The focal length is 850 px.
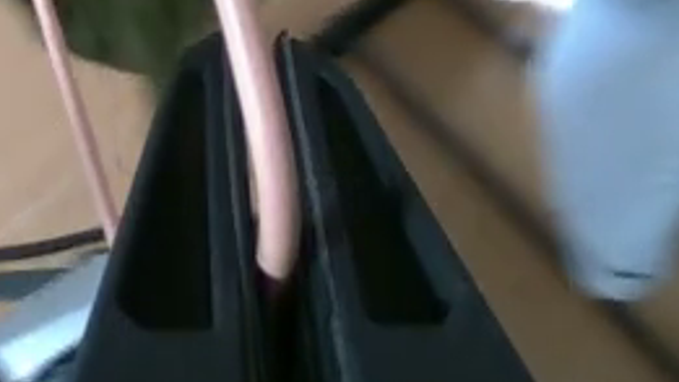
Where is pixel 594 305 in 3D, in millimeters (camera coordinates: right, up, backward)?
(302, -136, -1116)

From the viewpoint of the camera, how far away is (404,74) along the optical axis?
1.206 m

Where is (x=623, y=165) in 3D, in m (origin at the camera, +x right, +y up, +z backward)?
(0.203, 0.021, -0.663)

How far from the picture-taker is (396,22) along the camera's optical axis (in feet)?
4.026

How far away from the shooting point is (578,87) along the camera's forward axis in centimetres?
70.7

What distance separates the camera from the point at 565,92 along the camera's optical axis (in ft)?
2.411

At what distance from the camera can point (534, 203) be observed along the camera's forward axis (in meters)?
1.153

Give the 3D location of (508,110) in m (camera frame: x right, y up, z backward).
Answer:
(0.221, 0.110, -1.185)

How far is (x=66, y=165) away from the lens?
1.213 meters

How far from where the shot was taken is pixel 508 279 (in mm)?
1131

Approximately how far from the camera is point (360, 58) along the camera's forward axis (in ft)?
4.015

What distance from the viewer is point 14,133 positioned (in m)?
1.231
